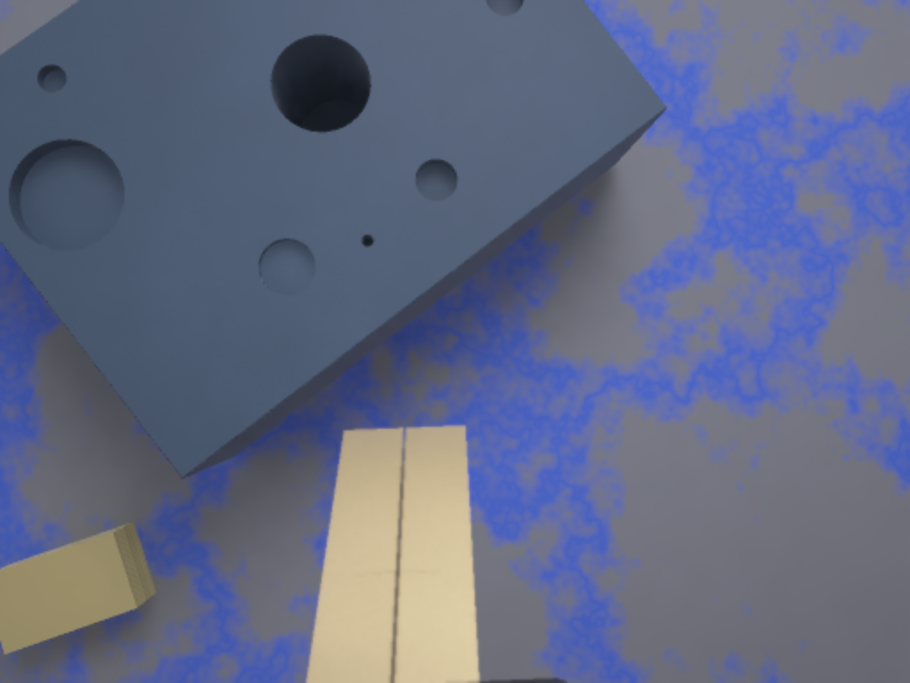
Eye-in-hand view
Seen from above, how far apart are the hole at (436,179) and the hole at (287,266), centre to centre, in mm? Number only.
59
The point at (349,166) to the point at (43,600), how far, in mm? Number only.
205
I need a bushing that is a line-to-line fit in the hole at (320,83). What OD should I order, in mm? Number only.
34
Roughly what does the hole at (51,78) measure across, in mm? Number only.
10
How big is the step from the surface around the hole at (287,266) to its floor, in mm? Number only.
3
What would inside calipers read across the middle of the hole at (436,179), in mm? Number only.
15
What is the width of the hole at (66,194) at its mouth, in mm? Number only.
38
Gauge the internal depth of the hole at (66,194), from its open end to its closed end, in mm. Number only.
7
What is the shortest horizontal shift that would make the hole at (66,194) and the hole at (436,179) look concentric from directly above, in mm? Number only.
124
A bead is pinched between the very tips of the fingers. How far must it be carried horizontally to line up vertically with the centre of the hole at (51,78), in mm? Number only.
167
